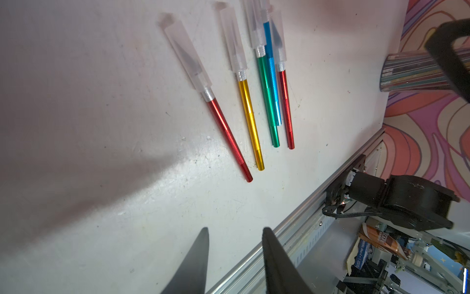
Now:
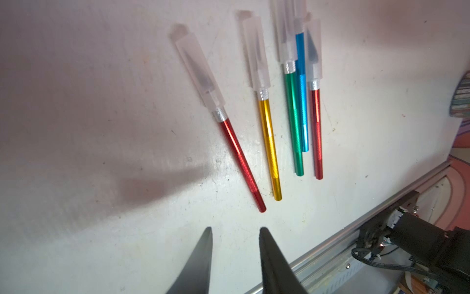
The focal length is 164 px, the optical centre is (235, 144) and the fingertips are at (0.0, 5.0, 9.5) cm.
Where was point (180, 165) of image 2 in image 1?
[175, 144]
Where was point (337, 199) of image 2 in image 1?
[307, 165]
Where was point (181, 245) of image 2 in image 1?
[182, 221]
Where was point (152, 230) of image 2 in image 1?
[155, 209]
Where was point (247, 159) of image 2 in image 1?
[233, 135]
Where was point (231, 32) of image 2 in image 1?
[210, 21]
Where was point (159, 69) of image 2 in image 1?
[151, 55]
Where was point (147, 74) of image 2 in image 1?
[140, 59]
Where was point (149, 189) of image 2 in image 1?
[149, 170]
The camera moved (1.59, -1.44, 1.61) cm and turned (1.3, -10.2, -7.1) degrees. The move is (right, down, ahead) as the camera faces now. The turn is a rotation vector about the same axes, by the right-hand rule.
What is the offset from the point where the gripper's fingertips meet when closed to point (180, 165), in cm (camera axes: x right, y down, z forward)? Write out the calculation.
Same point in image 1: (175, 144)
Lens distortion: small
Without the rotation = (175, 144) rotated by (-1.3, 10.2, 7.1) degrees = (207, 142)
Parallax in x = 207 − 180 = 27 px
Pixels from centre = 207 − 235 = -28 px
Depth = (focal length × move right − pixels from centre × move ahead) ÷ parallax = (164 × 1.59 − (-28) × 1.61) ÷ 27 = (260.76 − (-45.08)) ÷ 27 = 305.84 ÷ 27 = 11.3 cm
Right of the camera = (x − centre x) × depth ÷ focal length = (180 − 235) × 11.3 ÷ 164 = -3.8 cm
Down from the camera = (y − centre y) × depth ÷ focal length = (165 − 144) × 11.3 ÷ 164 = 1.4 cm
Offset = (right, down, depth) − fingertips = (-3.8, 1.4, 11.3) − (0.0, 5.0, 9.5) = (-3.8, -3.6, 1.8) cm
If I closed now, would that point be between the fingertips? no
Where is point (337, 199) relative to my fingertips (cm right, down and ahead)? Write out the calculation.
Same point in image 1: (307, 165)
Lens distortion: small, but non-square pixels can throw off triangulation
Estimated depth ≈ 22.1 cm
Right of the camera ≈ 13.8 cm
Down from the camera ≈ 6.9 cm
Offset = (right, down, depth) − fingertips = (13.8, 6.9, 22.1) − (0.0, 5.0, 9.5) = (13.8, 1.9, 12.6) cm
If I closed now, would that point be between the fingertips? no
